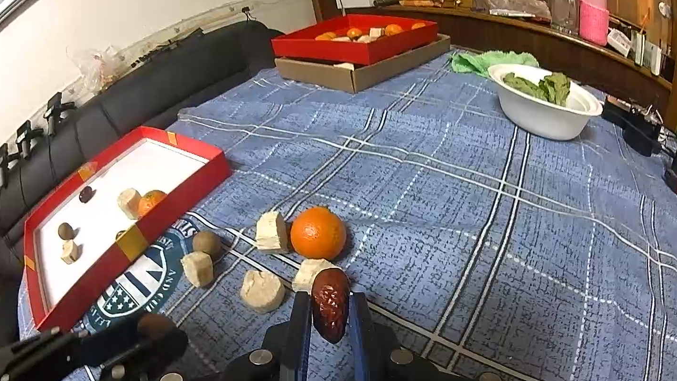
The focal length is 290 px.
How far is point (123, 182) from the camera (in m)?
0.323
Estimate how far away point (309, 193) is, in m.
0.244
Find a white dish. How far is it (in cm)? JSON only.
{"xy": [543, 119], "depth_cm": 22.5}
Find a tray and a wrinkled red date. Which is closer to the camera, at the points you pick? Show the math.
Tray: at (298, 43), depth ≈ 43.3 cm
Wrinkled red date: at (330, 292), depth ≈ 11.9 cm
Depths: 11.9 < 43.3
Closer to the camera: wrinkled red date
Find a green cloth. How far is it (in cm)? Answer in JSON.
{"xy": [464, 62], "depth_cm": 39.9}
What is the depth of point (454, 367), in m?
0.128
